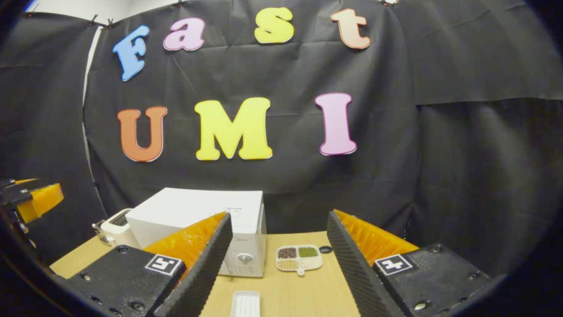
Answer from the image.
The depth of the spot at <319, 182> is 0.904 m.
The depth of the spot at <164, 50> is 0.745 m.
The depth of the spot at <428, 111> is 0.750 m.
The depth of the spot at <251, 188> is 0.912 m.
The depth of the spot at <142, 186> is 0.888 m.
